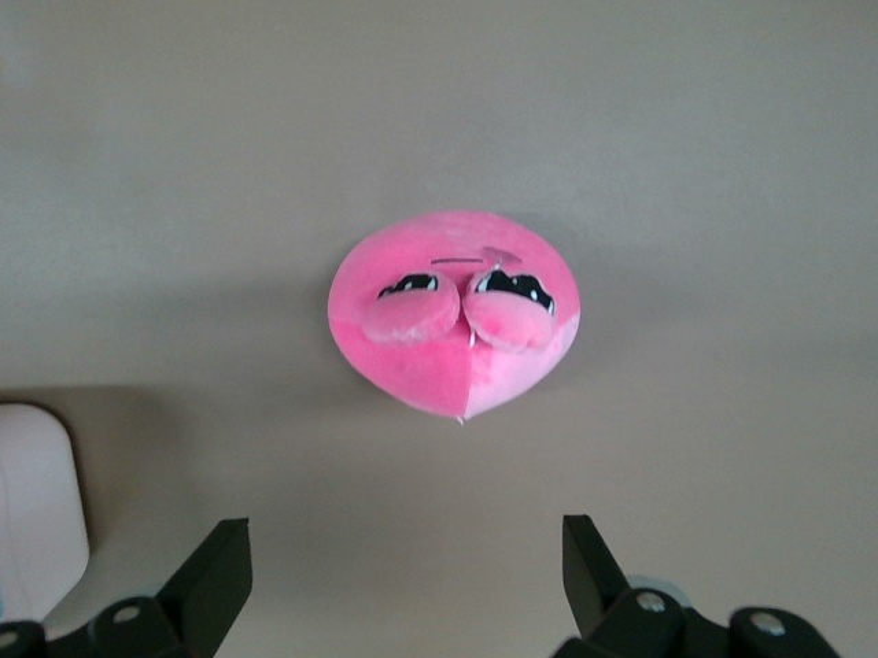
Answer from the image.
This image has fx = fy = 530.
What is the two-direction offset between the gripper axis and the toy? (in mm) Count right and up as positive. +20, +54
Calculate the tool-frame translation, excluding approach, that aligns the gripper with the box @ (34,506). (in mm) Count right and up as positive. -330, -120
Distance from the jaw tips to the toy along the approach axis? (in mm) 144
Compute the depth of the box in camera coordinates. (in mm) 443
